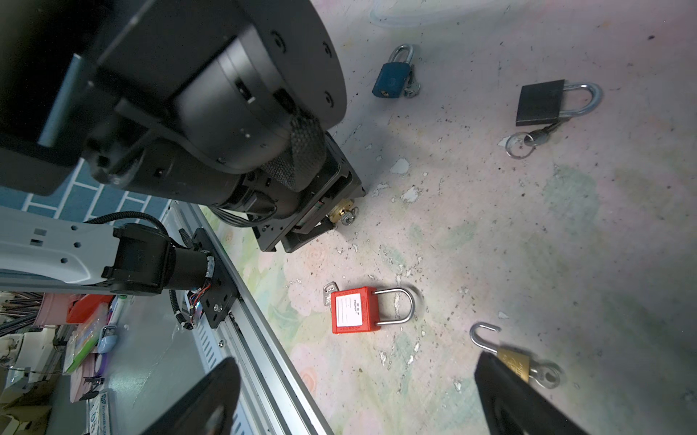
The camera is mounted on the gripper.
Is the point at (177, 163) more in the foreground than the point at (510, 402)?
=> no
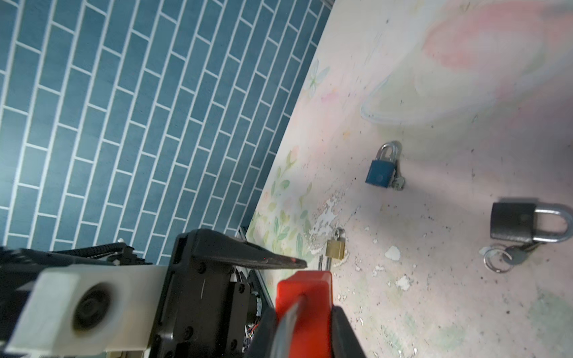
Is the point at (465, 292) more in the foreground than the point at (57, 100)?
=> yes
